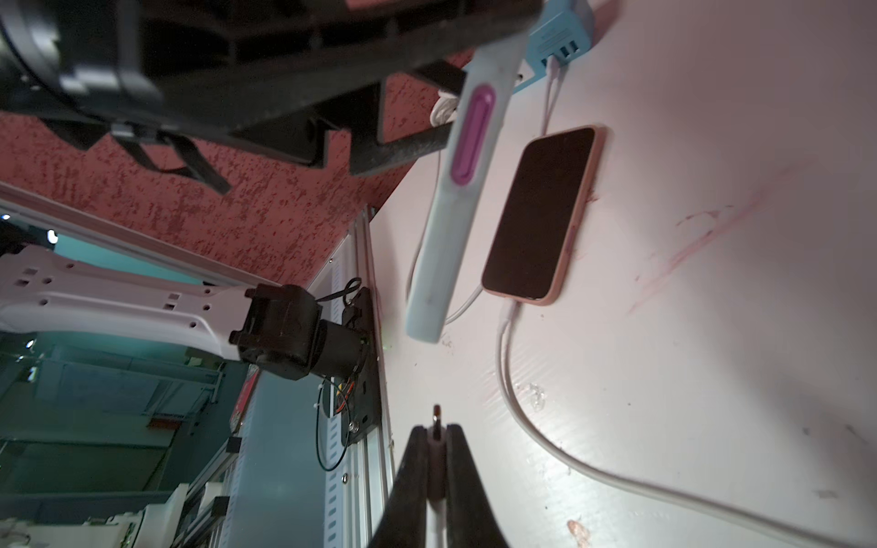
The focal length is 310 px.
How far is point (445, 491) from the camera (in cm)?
7.4
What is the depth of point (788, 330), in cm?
14.3
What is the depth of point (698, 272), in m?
0.176
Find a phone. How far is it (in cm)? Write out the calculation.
Pixel: (531, 250)
Opposite edges: (516, 299), (568, 130)
Size in the image = √((568 − 516)² + (299 − 130)²) = 177 px
Physical size ≈ 14.8 cm
Distance from the camera = focal length × physical size ÷ size in the image = 310 × 14.8 ÷ 177 = 25.9 cm
